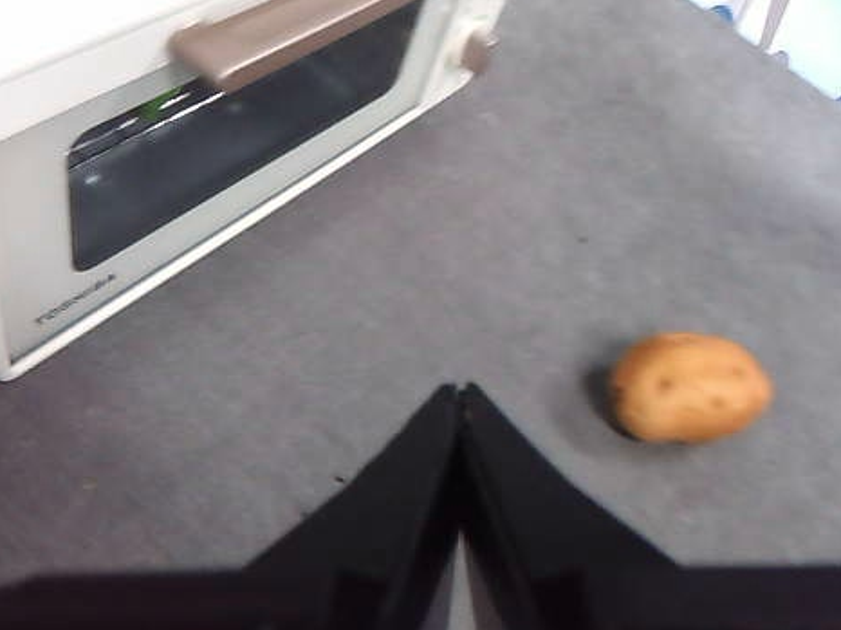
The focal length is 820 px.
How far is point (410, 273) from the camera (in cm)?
50.6
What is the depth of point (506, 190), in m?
0.577
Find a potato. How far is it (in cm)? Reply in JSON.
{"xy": [692, 387], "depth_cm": 45.1}
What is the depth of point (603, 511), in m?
0.089
